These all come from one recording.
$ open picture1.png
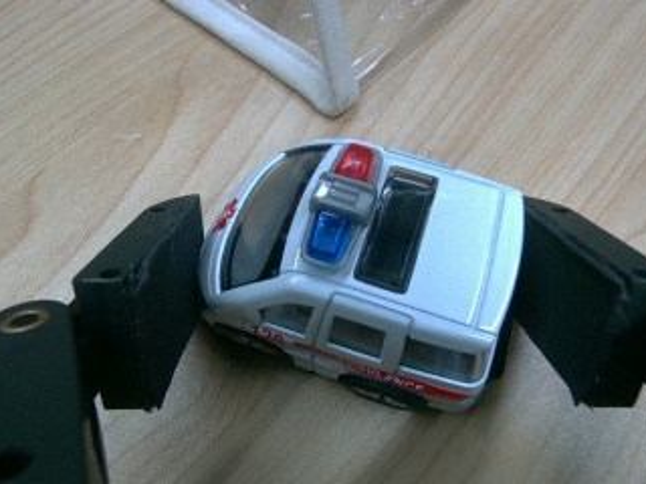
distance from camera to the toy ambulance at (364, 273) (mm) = 77
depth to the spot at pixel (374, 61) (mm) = 134
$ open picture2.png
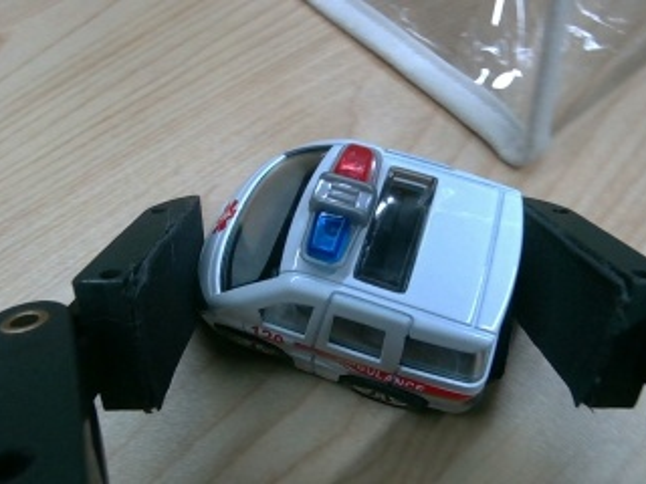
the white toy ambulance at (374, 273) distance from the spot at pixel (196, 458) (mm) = 54
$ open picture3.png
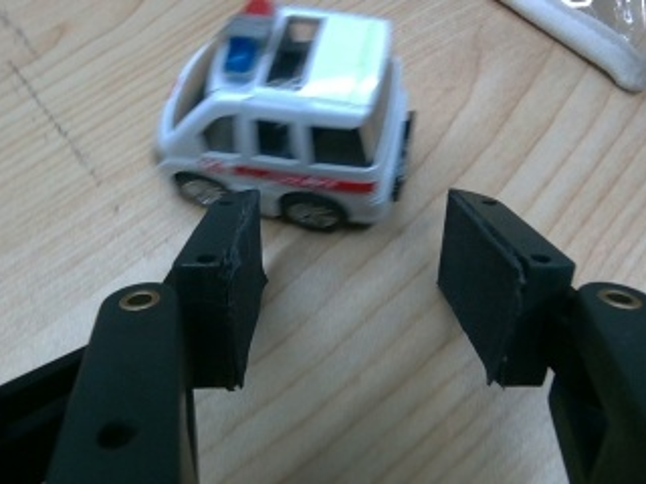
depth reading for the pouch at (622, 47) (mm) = 131
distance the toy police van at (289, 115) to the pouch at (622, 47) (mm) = 110
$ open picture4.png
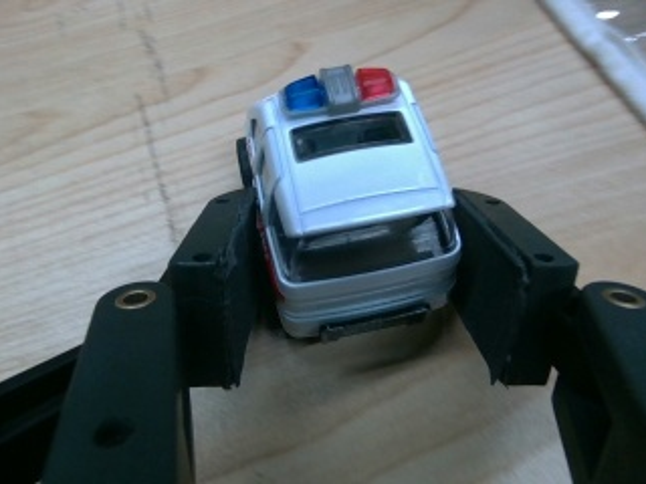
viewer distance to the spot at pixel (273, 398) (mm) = 96
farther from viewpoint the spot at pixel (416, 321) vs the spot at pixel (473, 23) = spot at pixel (473, 23)
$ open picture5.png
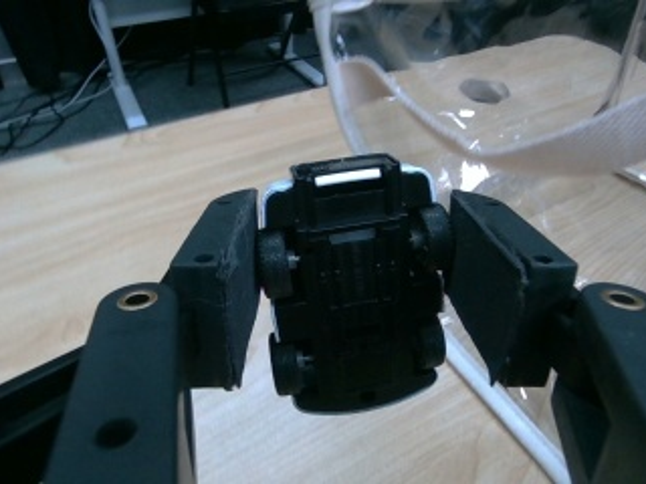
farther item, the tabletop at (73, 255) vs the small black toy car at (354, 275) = tabletop
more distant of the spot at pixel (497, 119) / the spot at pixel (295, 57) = spot at pixel (295, 57)
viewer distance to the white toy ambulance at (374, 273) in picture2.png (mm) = 77
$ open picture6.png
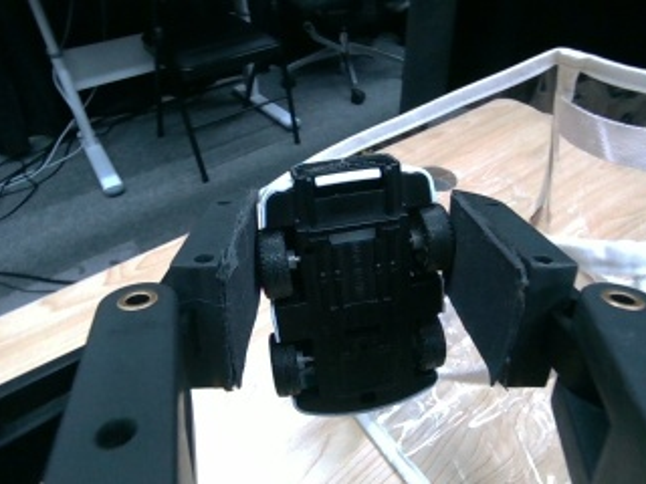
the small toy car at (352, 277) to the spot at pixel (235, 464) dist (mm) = 226
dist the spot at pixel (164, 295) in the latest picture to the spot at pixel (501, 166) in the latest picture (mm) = 512
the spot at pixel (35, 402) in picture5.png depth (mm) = 69
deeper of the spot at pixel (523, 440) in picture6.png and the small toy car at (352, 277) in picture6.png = spot at pixel (523, 440) in picture6.png
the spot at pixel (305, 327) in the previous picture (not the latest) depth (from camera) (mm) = 108
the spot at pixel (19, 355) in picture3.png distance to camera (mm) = 104
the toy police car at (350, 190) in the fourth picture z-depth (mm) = 83
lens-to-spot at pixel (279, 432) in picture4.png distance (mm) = 93
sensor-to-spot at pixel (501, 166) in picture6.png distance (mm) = 518
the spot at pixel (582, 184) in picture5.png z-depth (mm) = 353
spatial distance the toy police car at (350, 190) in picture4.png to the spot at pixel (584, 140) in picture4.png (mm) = 87
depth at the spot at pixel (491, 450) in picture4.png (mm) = 91
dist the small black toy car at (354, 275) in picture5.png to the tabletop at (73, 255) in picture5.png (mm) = 237
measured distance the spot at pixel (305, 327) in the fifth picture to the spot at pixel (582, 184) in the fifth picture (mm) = 334
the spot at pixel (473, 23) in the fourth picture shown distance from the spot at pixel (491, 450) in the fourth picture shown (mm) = 135
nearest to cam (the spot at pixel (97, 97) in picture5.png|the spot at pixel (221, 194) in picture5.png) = spot at pixel (221, 194) in picture5.png
